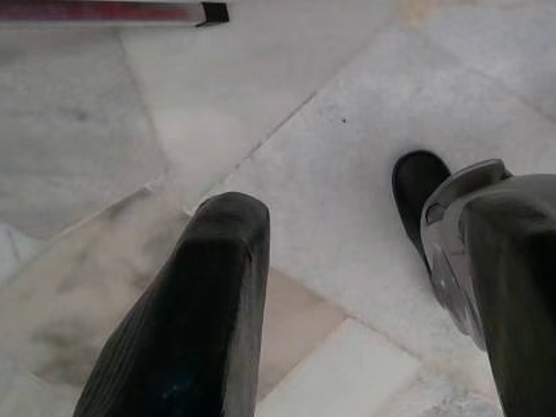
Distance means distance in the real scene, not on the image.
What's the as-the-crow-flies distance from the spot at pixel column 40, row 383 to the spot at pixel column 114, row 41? roughly 45.5 centimetres
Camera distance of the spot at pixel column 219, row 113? roughly 63.0 centimetres
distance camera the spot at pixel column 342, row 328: roughly 65.7 centimetres
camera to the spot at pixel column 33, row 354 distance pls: roughly 74.2 centimetres
